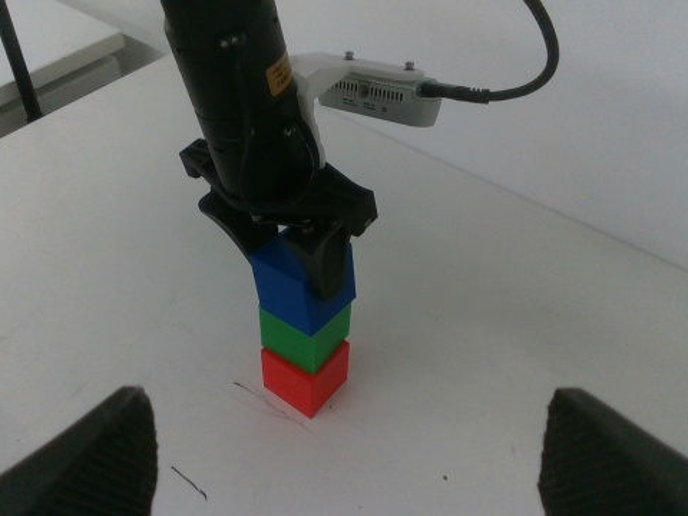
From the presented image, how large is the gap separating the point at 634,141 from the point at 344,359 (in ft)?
1.135

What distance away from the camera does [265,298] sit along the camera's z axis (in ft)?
1.443

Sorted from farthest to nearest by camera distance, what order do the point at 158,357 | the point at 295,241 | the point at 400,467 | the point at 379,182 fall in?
the point at 379,182 > the point at 158,357 > the point at 400,467 > the point at 295,241

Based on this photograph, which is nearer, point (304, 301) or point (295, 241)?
point (295, 241)

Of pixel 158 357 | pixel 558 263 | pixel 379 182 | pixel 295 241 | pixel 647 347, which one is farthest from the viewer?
pixel 379 182

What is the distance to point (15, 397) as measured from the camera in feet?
1.676

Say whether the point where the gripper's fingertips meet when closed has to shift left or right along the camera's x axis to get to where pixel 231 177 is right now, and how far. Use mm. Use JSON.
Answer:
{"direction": "left", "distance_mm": 61}

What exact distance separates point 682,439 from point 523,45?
0.373 meters

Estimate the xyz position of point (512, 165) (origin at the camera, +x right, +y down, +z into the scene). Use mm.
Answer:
(182, -100, 714)

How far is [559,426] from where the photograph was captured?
0.114m

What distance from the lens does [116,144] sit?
0.760 meters

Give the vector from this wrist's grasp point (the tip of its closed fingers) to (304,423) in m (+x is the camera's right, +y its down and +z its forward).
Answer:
(-0.032, 0.098, 0.390)

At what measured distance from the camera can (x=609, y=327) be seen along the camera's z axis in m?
0.599

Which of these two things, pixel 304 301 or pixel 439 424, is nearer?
pixel 304 301

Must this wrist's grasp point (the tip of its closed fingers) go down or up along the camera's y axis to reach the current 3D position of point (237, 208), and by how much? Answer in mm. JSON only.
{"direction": "up", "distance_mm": 61}

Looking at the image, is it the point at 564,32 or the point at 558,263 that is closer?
the point at 564,32

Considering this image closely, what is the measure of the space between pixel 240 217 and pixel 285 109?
10.2cm

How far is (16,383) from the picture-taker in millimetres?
520

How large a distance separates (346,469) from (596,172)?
0.389 meters

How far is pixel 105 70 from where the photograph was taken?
98.7 centimetres

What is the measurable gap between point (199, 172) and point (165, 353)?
22.1cm

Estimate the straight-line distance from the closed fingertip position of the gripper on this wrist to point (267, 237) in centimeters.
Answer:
30.7

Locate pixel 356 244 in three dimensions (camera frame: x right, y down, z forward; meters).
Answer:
(0.012, -0.014, 0.659)

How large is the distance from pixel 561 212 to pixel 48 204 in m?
0.549

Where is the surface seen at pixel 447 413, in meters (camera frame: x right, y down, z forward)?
(0.083, 0.125, 0.524)

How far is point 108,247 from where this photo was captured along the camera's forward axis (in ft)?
2.094

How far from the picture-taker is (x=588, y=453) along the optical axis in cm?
10.4
